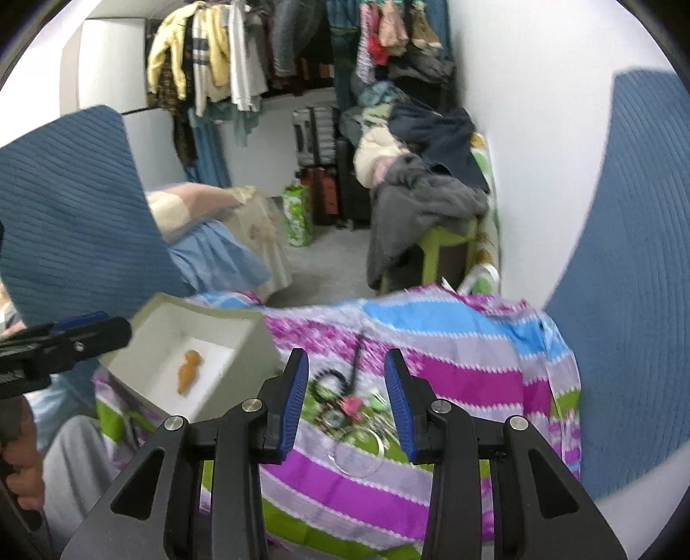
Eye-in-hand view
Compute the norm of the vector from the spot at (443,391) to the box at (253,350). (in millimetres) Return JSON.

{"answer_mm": 263}

